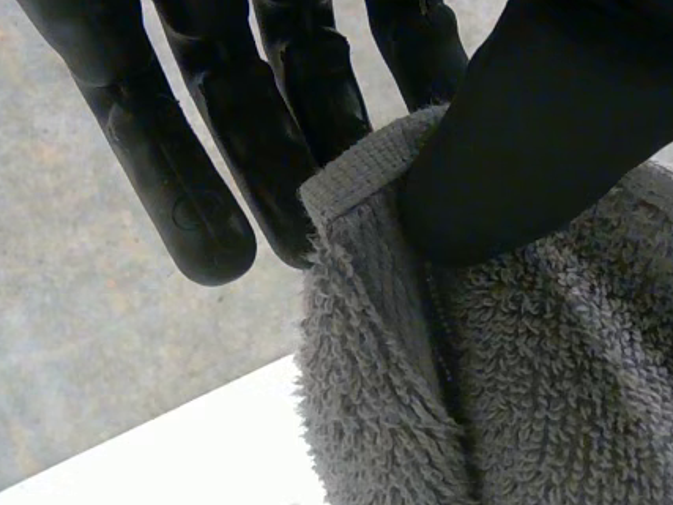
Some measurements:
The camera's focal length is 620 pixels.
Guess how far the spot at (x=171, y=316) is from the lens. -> About 29.2 inches from the camera.
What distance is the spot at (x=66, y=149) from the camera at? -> Around 27.3 inches.
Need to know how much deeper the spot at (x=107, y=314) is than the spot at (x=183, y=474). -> The spot at (x=107, y=314) is 5.3 inches farther back.
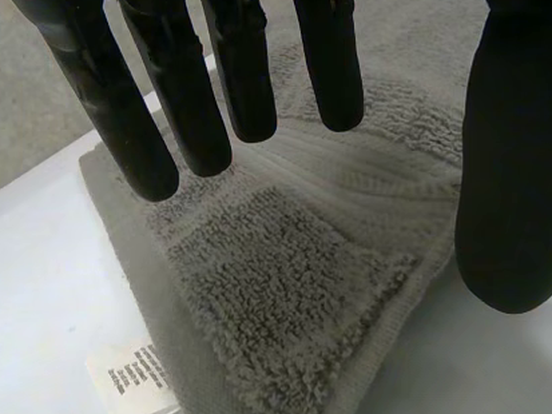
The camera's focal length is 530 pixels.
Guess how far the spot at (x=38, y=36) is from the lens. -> About 23.1 inches from the camera.
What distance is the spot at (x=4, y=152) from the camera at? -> Around 23.9 inches.
